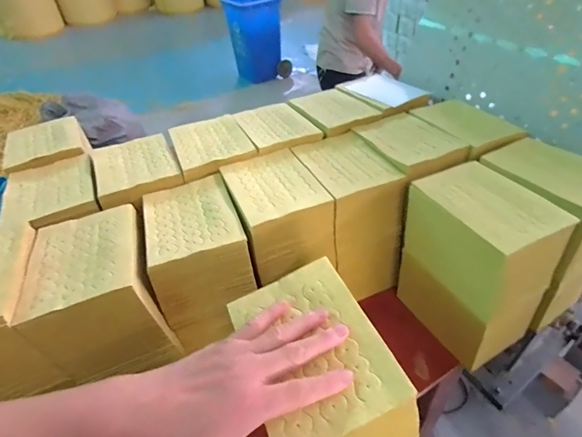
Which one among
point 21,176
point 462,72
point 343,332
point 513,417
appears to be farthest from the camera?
point 513,417

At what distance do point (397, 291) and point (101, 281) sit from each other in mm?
444

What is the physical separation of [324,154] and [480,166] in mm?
235

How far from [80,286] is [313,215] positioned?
0.922 feet

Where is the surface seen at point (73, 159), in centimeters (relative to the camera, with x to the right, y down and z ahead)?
(-35.5, -9.6, 60.8)

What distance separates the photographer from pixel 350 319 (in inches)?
13.00

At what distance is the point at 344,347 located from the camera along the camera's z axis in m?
0.32

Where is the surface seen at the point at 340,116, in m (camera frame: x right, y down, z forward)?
(0.093, -0.189, 0.661)

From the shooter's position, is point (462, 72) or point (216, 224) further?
point (462, 72)

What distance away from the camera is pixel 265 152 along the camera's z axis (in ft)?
1.91

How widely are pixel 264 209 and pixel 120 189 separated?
0.22m

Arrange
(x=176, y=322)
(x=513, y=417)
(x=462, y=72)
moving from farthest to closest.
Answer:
(x=513, y=417)
(x=462, y=72)
(x=176, y=322)

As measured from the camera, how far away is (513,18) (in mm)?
595

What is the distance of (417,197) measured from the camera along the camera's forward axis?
18.98 inches

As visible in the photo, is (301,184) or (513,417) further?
(513,417)

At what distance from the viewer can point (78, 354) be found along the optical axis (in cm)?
42.0

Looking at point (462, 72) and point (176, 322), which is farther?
point (462, 72)

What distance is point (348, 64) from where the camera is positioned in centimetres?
175.6

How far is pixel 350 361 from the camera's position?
30.7cm

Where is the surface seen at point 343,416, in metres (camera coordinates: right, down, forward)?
(0.040, 0.153, 0.274)

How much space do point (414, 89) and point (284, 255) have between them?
482mm

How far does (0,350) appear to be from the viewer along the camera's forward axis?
1.260ft

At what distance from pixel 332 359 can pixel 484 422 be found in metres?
1.24
